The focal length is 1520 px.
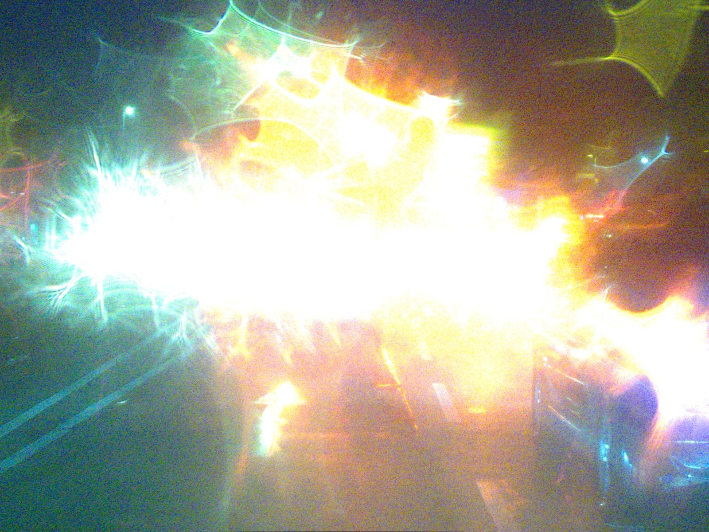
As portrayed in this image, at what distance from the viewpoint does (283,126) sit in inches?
1856

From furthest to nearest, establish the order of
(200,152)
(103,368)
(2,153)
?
(200,152)
(2,153)
(103,368)

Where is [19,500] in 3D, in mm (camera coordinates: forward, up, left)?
(8572, -1318, 1895)

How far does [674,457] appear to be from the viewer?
6824mm

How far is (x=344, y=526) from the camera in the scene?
311 inches

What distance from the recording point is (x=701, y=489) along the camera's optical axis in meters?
6.75

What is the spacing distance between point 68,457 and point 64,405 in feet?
8.60

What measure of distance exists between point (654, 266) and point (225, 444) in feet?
15.8

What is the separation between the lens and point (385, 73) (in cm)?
7298

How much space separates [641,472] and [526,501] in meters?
1.46

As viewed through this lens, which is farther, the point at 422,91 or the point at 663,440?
the point at 422,91

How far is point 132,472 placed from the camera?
9.52 meters

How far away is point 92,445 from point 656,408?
5389 mm

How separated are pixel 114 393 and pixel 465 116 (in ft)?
198

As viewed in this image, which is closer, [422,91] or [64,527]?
[64,527]

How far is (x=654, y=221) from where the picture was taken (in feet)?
22.5

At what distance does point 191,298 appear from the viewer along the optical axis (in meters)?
39.0

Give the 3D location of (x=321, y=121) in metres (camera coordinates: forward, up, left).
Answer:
(47.08, 4.45, 1.03)

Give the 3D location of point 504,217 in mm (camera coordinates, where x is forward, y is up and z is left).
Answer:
(69384, 2223, -6841)

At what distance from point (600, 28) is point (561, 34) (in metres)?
1.84

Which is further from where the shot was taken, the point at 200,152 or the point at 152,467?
the point at 200,152

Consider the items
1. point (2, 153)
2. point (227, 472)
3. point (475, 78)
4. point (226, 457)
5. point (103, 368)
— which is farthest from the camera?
point (475, 78)

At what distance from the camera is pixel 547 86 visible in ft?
238
